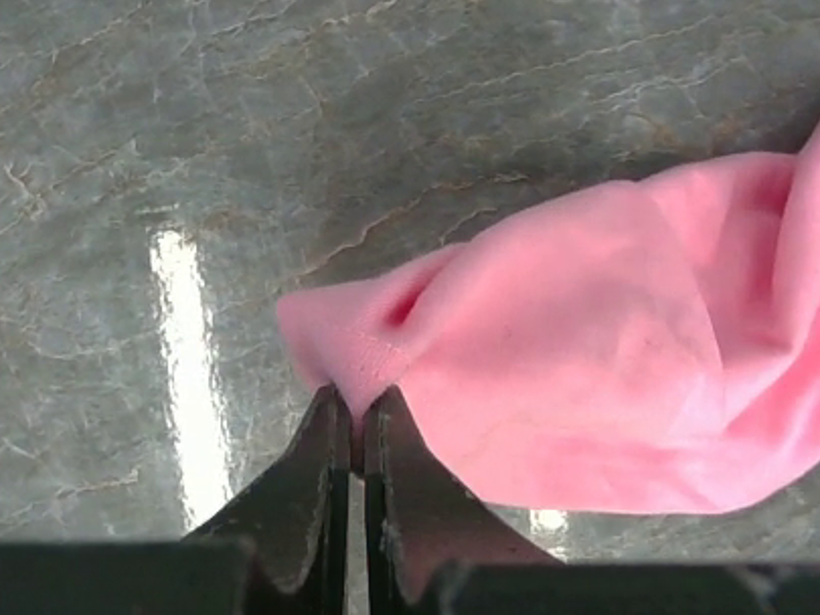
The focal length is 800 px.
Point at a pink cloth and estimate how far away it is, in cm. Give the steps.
Position in the image: (725, 270)
Opposite edges: (644, 180), (769, 494)
Apparent span = √((769 − 644)² + (494 − 180)²) = 338 px
True span ≈ 12.2 cm
Distance from the camera = focal length × true span / apparent span = 800 × 12.2 / 338 = 28.9 cm
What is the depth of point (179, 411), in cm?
32.6
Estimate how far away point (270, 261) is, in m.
0.321
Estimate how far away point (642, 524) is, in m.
0.344
